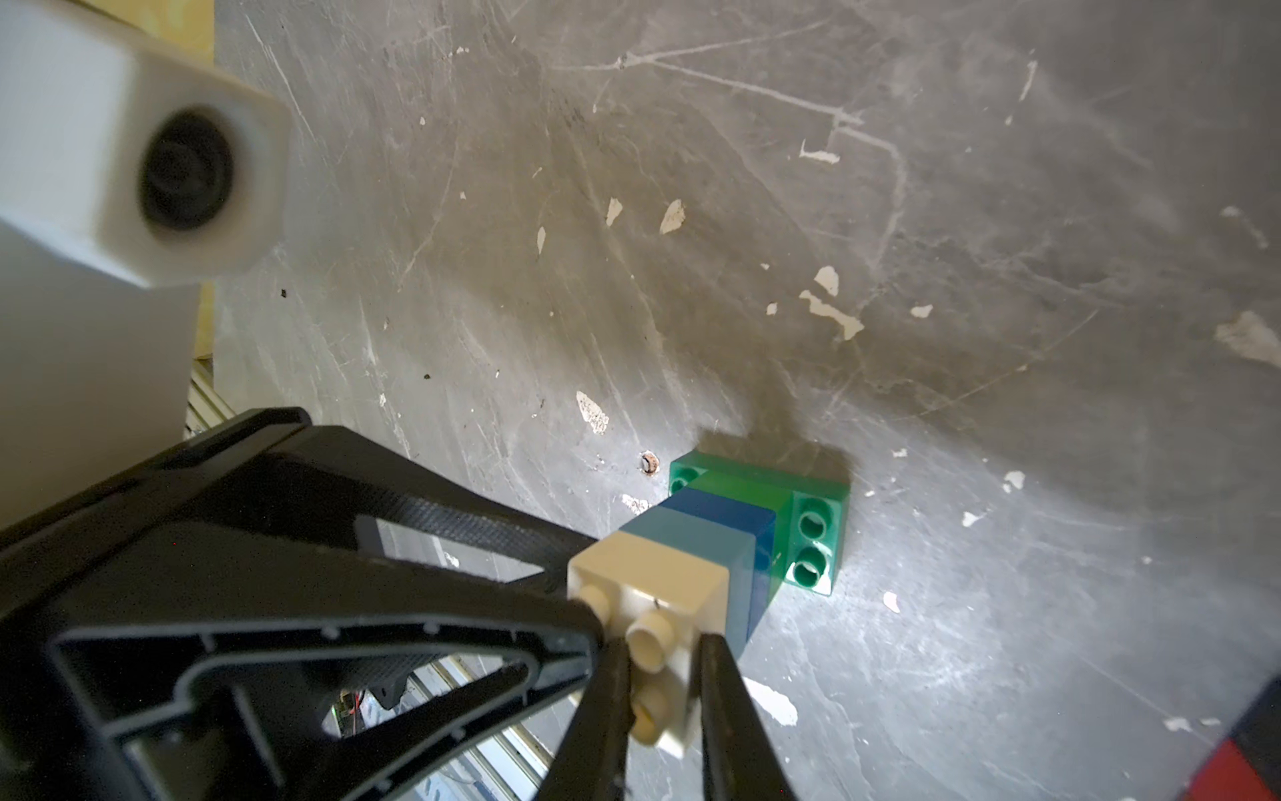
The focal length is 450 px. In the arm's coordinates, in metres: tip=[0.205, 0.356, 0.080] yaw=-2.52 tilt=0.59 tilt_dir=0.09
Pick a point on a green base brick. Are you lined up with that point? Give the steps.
Green base brick: at (807, 502)
Where the gripper would land: (657, 660)
Offset right in the image ~ 0.015 m
Offset up in the image ~ 0.014 m
Image right, in the arm's axes = (cos(yaw), sin(yaw)) = (cos(-2.52), sin(-2.52)) = (-0.813, -0.582)
Image up, in the arm's axes = (-sin(yaw), cos(yaw)) = (0.582, -0.813)
Move = offset right * image right + offset up * image up = 0.015 * (-0.813, -0.582) + 0.014 * (0.582, -0.813) = (-0.004, -0.020) m
Target = tip + move = (0.205, 0.356) + (-0.004, -0.020) = (0.201, 0.336) m
Length of the move = sqrt((-0.004)**2 + (-0.020)**2) = 0.02040 m
Lined up (within 0.02 m)? 0.02040 >= 0.02, so no
